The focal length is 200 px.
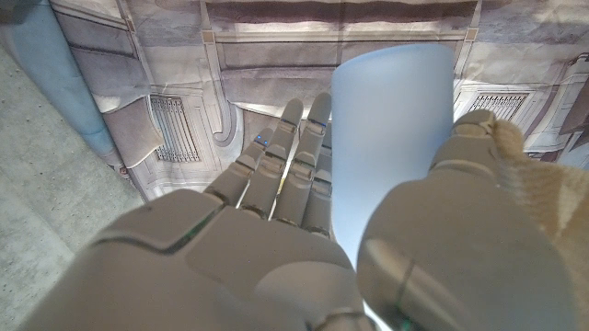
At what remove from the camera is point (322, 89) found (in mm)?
528

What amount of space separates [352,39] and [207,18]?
1.072ft

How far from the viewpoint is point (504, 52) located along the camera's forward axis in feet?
1.656

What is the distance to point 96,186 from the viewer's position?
58.8 centimetres

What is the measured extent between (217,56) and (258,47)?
0.322 ft

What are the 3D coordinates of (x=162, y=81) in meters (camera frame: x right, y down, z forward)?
(-0.346, -0.216, 0.522)

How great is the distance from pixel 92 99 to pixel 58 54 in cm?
9.4

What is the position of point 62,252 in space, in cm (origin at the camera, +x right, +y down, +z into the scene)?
(-57.9, 18.1, 50.3)

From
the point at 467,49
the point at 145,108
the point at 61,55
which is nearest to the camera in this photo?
the point at 61,55

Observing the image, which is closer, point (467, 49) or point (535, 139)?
point (467, 49)

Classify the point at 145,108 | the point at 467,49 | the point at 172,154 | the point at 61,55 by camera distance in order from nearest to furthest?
the point at 61,55 → the point at 467,49 → the point at 145,108 → the point at 172,154

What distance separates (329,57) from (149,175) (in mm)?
633

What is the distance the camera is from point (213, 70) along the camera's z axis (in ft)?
1.640

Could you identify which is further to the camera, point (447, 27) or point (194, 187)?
point (194, 187)

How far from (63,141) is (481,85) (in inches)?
42.15

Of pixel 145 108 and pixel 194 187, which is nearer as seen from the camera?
pixel 145 108

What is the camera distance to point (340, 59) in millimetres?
497

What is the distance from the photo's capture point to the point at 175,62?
49.5 centimetres

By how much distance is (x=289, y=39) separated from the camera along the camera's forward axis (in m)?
0.475

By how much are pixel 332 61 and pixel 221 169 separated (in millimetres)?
445

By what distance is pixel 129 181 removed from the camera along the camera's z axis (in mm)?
656

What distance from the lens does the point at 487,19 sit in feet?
1.544

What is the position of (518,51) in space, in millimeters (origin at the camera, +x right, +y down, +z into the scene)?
(544, -278, 505)
